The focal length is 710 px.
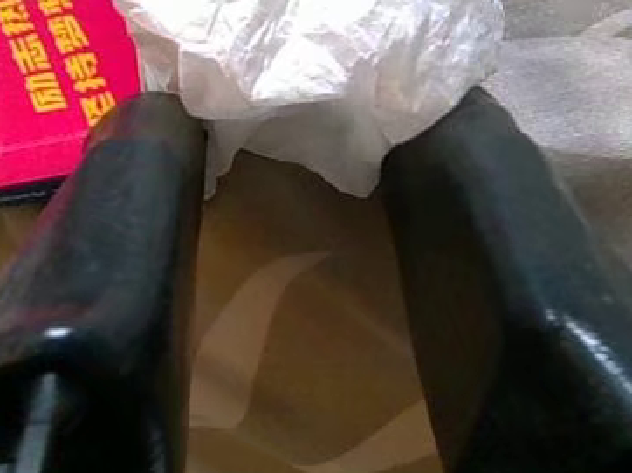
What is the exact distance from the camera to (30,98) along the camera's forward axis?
0.10 meters

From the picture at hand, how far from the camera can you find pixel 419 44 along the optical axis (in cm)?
8.1

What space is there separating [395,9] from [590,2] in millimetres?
39

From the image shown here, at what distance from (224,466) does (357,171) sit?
69 millimetres

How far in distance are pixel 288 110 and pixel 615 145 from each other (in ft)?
0.17

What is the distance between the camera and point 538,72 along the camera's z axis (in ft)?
0.33

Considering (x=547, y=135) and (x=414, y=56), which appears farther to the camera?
(x=547, y=135)

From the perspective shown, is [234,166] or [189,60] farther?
[234,166]

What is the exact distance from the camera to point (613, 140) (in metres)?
0.10

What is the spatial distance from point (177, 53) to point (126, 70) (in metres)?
0.02

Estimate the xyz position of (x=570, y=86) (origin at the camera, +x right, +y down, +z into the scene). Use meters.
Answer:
(0.036, -0.022, 0.102)

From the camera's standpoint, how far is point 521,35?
101 mm

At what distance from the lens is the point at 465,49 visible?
88 millimetres

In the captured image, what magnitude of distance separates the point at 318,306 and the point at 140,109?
0.136 feet

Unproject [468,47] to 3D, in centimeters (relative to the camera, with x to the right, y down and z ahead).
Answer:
(1.9, -2.4, 8.9)

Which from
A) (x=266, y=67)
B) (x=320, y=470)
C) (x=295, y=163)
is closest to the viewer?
(x=266, y=67)

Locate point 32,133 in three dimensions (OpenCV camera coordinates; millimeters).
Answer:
(-44, -16, 105)

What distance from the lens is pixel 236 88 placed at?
0.08m

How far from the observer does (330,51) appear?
77mm

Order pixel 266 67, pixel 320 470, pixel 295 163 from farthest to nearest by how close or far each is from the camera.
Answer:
pixel 320 470
pixel 295 163
pixel 266 67

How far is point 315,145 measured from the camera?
9.2 cm

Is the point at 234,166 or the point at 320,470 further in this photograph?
the point at 320,470
